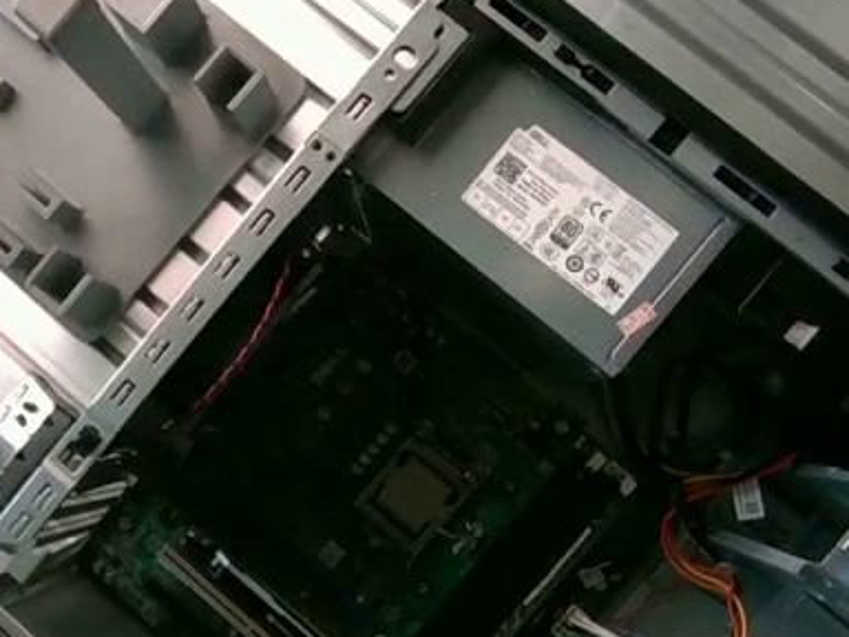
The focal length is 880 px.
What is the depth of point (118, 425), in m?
0.351
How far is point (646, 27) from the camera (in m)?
0.509
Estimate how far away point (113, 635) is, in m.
0.467
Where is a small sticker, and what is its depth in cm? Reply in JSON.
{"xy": [750, 509], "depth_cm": 44.0}
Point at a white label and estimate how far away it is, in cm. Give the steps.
Pixel: (536, 191)
Opposite edges: (494, 160), (646, 274)
Apparent size = sqrt((646 - 494)**2 + (274 - 160)**2) = 190 px
True size ~ 7.6 cm
Distance = focal length * true size / apparent size = 880 * 7.6 / 190 = 35.2 cm
